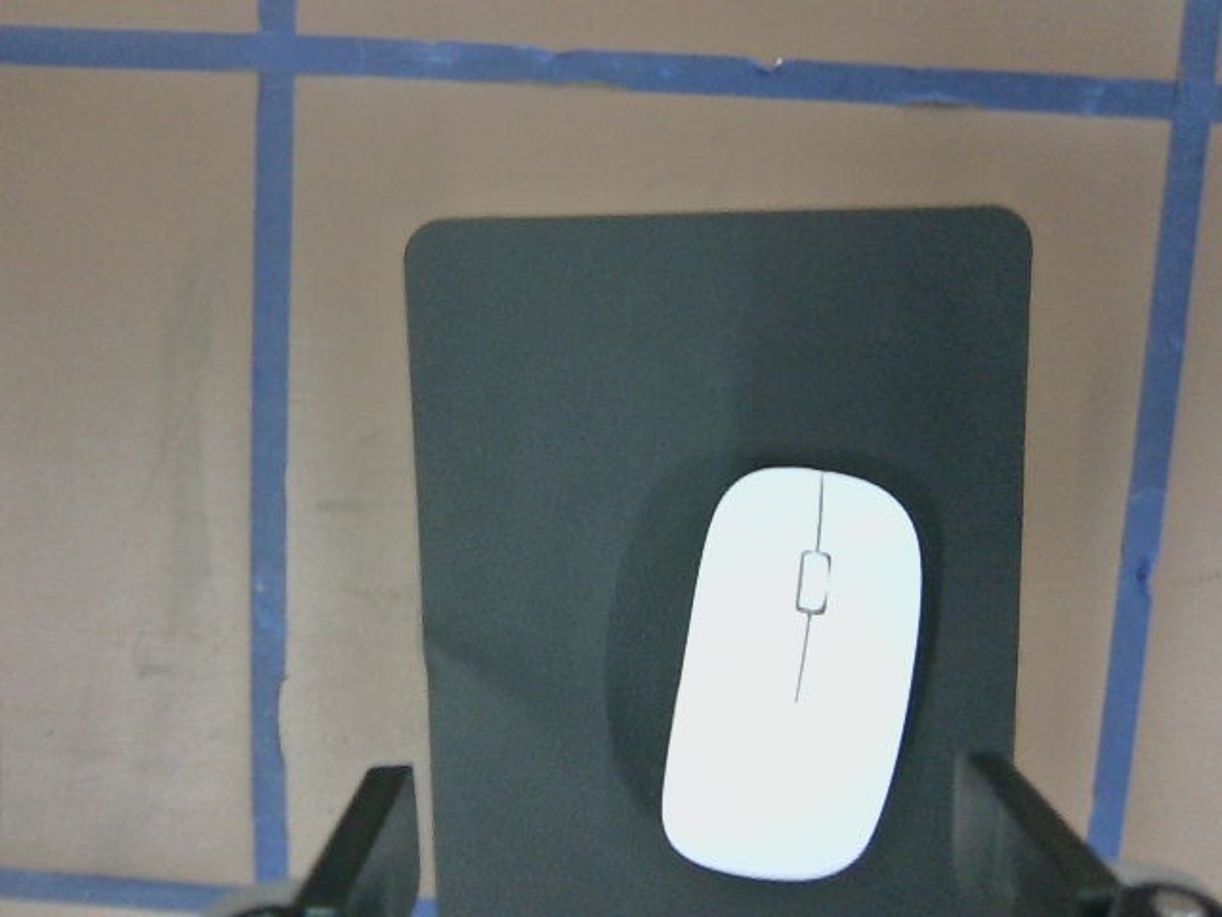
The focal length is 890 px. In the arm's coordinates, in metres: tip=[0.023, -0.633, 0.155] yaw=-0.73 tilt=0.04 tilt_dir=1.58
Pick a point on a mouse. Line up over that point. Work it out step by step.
Mouse: pixel (799, 654)
Going straight down, the gripper lands at: (666, 622)
Gap right in the picture ≈ 0.037 m
Gap up in the picture ≈ -0.006 m
Picture right, in the arm's axes = (cos(yaw), sin(yaw)) = (cos(-0.73), sin(-0.73)) = (0.745, -0.667)
Picture up, in the arm's axes = (-sin(yaw), cos(yaw)) = (0.667, 0.745)
Move = gap right * picture right + gap up * picture up = 0.037 * (0.745, -0.667) + (-0.006) * (0.667, 0.745) = (0.024, -0.029) m
Goal = tip + move = (0.023, -0.633) + (0.024, -0.029) = (0.047, -0.662) m
Distance to move = sqrt(0.024^2 + (-0.029)^2) = 0.038 m
Lined up to begin with (within 0.02 m)? 0.038 >= 0.02, so no
